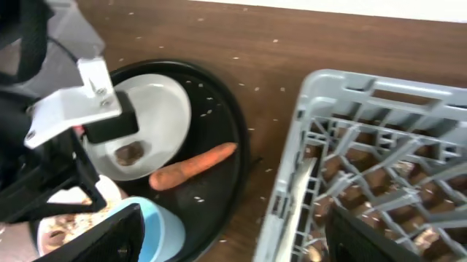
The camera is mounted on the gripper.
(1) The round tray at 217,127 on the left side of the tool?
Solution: yes
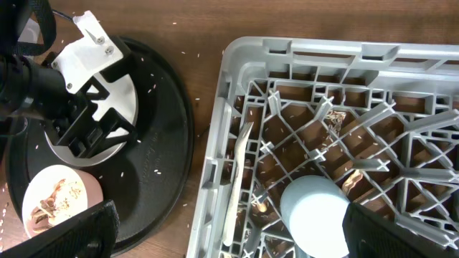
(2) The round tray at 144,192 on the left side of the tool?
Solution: yes
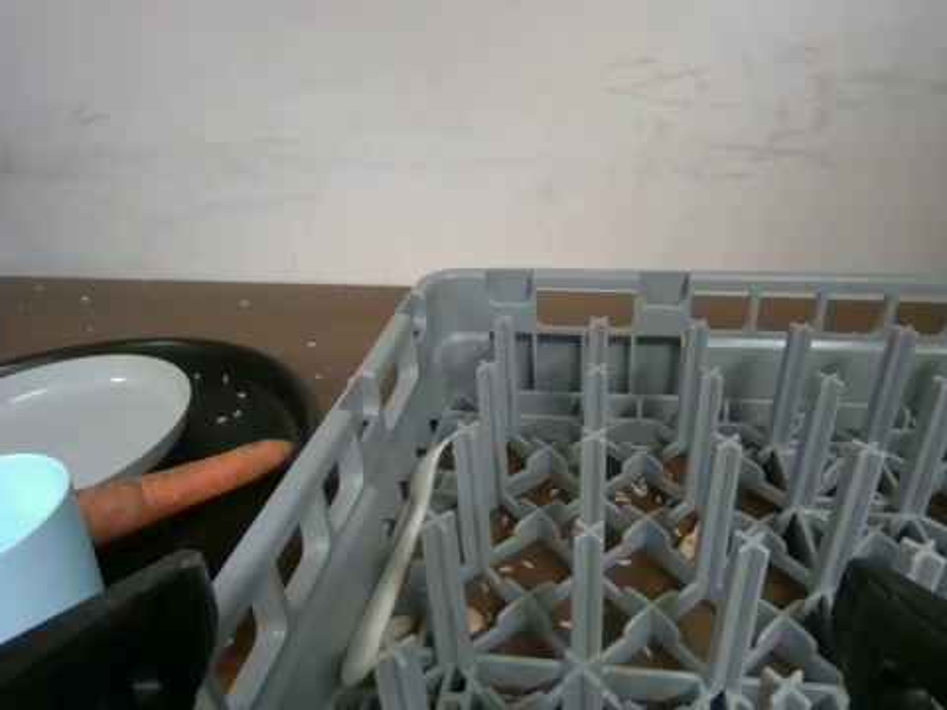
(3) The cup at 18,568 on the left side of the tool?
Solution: yes
